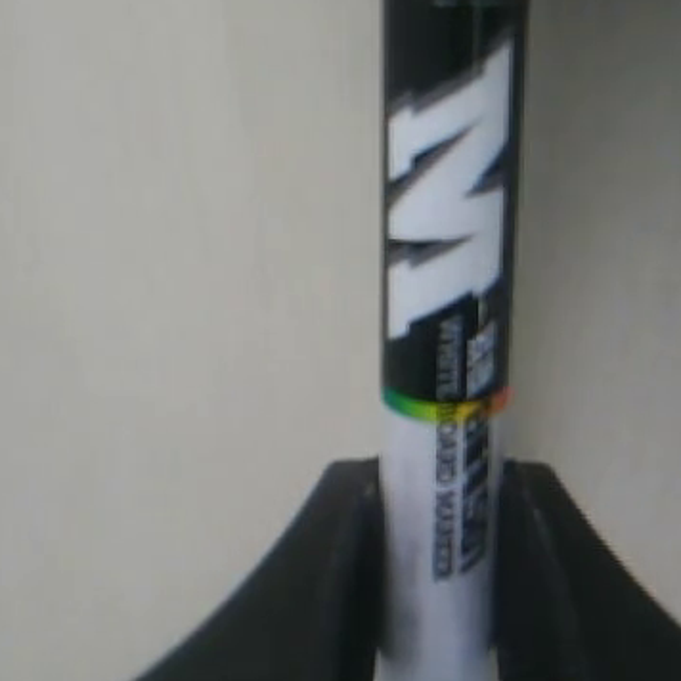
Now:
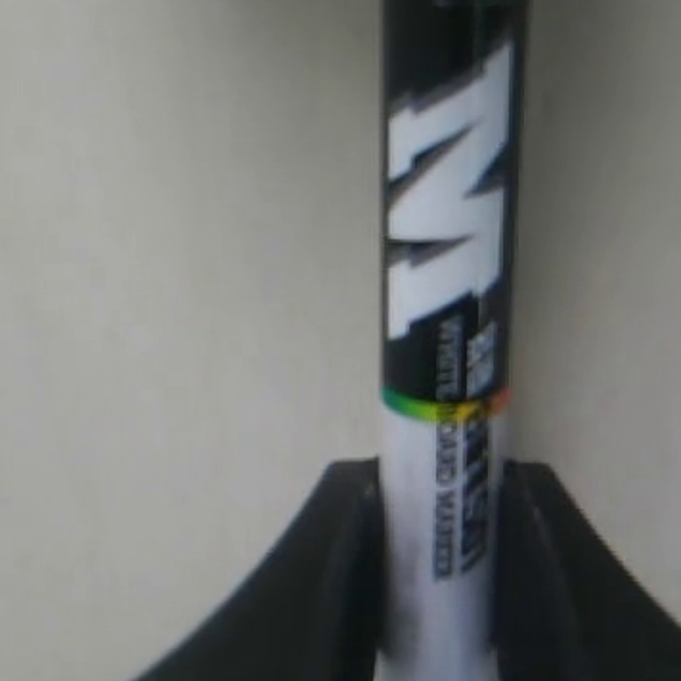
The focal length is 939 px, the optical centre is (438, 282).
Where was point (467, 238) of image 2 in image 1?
moved
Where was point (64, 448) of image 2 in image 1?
[223, 33]
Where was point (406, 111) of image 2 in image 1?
moved
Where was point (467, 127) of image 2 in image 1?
moved
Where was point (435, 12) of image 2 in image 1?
moved
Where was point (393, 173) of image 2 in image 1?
moved
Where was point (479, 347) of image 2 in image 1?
moved
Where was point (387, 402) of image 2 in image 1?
moved
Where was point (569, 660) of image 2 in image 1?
on the gripper
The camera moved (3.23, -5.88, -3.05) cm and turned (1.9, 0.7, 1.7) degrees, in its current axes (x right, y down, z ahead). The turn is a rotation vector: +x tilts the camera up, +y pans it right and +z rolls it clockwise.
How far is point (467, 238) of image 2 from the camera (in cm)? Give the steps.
Match in image 1: it moved, so can't triangulate
Depth ≈ 9.0 cm
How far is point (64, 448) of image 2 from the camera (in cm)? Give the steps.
Match in image 1: (223, 33)
Lens distortion: small
With the camera's turn undone = (223, 33) rotated by (-1.9, -0.7, -1.7) degrees = (206, 72)
Disparity in y = 72 - 448 = -376 px
Pixels from centre = 72 - 282 = -210 px
Depth = (focal length · move down - pixels from centre · move ahead) / disparity = (939 · (-5.88) - (-210) · (-3.05)) / (-376) = (-5521.32 - 640.5) / (-376) = -6161.82 / (-376) = 16.4 cm
